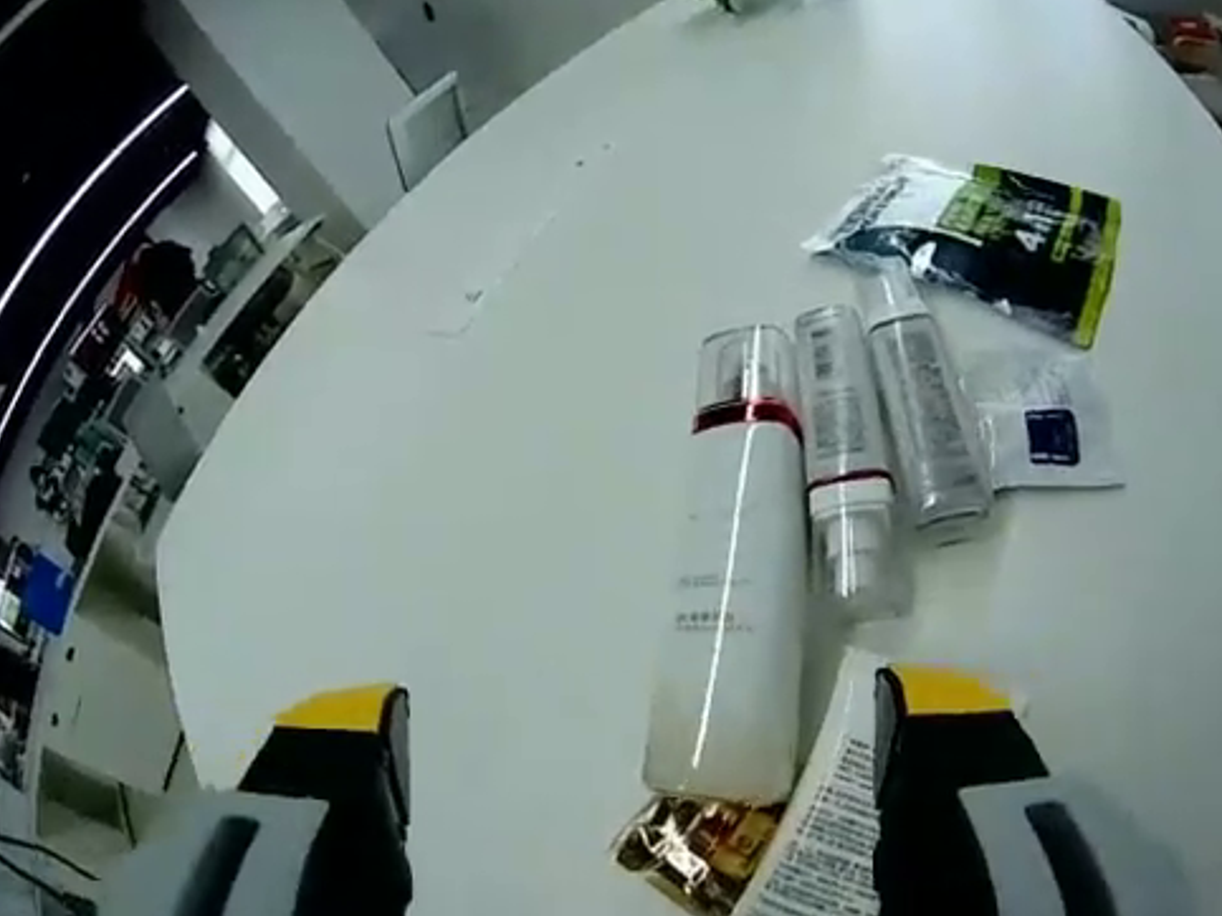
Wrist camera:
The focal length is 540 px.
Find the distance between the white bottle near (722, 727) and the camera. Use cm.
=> Around 12.4cm.
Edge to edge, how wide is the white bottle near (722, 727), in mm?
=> Approximately 39mm.
